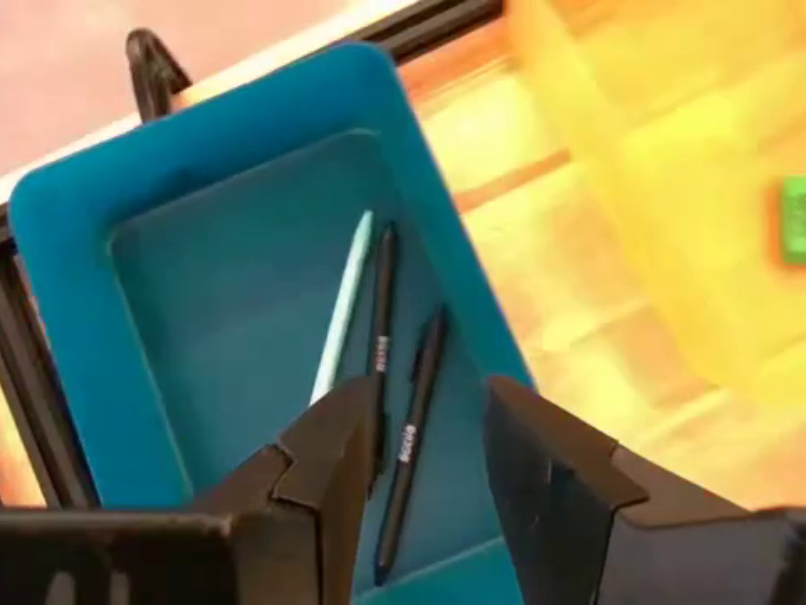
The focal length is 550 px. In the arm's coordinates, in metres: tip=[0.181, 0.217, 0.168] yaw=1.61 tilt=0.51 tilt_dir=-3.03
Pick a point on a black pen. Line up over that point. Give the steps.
Black pen: pixel (427, 360)
Going straight down, the gripper lands at: (420, 398)
Gap right in the image ≈ 0.004 m
Gap up in the image ≈ 0.020 m
Image right, in the arm's axes = (cos(yaw), sin(yaw)) = (cos(1.61), sin(1.61)) = (-0.039, 0.999)
Image up, in the arm's axes = (-sin(yaw), cos(yaw)) = (-0.999, -0.039)
Move = gap right × image right + gap up × image up = 0.004 × (-0.039, 0.999) + 0.020 × (-0.999, -0.039) = (-0.020, 0.003) m
Goal = tip + move = (0.181, 0.217) + (-0.020, 0.003) = (0.161, 0.220) m
Distance to move = √((-0.020)² + 0.003²) = 0.02022 m
Lined up before the move (within 0.02 m)? 0.02022 ≥ 0.02, so no
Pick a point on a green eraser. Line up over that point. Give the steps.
Green eraser: pixel (801, 212)
Going straight down, the gripper lands at: (420, 398)
Gap right in the image ≈ 0.205 m
Gap up in the image ≈ 0.096 m
Image right, in the arm's axes = (cos(yaw), sin(yaw)) = (cos(1.61), sin(1.61)) = (-0.039, 0.999)
Image up, in the arm's axes = (-sin(yaw), cos(yaw)) = (-0.999, -0.039)
Move = gap right × image right + gap up × image up = 0.205 × (-0.039, 0.999) + 0.096 × (-0.999, -0.039) = (-0.104, 0.201) m
Goal = tip + move = (0.181, 0.217) + (-0.104, 0.201) = (0.077, 0.418) m
Distance to move = √((-0.104)² + 0.201²) = 0.226 m
Lined up before the move (within 0.02 m)? 0.226 ≥ 0.02, so no
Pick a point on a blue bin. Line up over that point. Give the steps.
Blue bin: pixel (185, 226)
Going straight down, the gripper lands at: (420, 398)
Gap right in the image ≈ -0.131 m
Gap up in the image ≈ 0.096 m
Image right, in the arm's axes = (cos(yaw), sin(yaw)) = (cos(1.61), sin(1.61)) = (-0.039, 0.999)
Image up, in the arm's axes = (-sin(yaw), cos(yaw)) = (-0.999, -0.039)
Move = gap right × image right + gap up × image up = -0.131 × (-0.039, 0.999) + 0.096 × (-0.999, -0.039) = (-0.091, -0.135) m
Goal = tip + move = (0.181, 0.217) + (-0.091, -0.135) = (0.090, 0.082) m
Distance to move = √((-0.091)² + (-0.135)²) = 0.163 m
Lined up before the move (within 0.02 m)? 0.163 ≥ 0.02, so no
